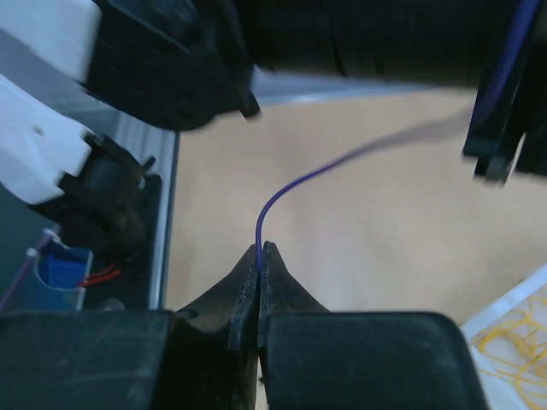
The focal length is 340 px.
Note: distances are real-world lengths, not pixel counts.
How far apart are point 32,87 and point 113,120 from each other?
0.157 meters

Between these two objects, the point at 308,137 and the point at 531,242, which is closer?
the point at 531,242

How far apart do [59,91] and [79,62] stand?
0.506 meters

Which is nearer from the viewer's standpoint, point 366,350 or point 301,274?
point 366,350

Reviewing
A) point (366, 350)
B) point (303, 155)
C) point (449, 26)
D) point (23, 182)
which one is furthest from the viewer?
point (303, 155)

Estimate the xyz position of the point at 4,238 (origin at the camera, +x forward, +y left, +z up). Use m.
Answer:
(0.416, 0.338, -0.039)

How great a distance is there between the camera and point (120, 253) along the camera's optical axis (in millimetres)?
365

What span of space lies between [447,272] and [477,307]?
4.4 centimetres

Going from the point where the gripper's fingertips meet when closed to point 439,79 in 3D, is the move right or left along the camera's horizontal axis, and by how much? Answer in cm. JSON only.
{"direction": "right", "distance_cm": 6.7}

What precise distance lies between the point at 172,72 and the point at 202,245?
0.268m

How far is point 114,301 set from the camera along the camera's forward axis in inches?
13.99

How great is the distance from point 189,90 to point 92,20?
48 mm

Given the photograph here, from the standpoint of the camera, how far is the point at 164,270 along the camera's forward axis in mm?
383

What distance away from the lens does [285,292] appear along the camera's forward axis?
0.089 metres

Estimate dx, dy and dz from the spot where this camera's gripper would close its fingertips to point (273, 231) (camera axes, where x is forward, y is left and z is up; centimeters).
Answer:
(25.7, -0.4, -0.9)

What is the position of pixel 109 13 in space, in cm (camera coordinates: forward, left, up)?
(14.0, 6.9, 8.1)

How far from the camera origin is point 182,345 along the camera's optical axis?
37 mm

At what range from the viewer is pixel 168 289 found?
37.1 centimetres

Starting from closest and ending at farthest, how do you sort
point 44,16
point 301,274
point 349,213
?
point 44,16
point 301,274
point 349,213

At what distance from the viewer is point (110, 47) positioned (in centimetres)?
15.2

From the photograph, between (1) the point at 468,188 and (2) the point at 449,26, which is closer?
(2) the point at 449,26

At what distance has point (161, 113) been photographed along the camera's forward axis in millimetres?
177

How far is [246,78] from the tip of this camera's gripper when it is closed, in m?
0.082

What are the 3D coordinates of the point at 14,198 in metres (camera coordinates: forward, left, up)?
(0.450, 0.352, 0.012)

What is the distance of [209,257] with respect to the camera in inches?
15.35

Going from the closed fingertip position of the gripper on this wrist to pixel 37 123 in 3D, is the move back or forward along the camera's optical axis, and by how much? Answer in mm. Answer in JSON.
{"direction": "forward", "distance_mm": 97}

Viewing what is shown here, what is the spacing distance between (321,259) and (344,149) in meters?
0.171
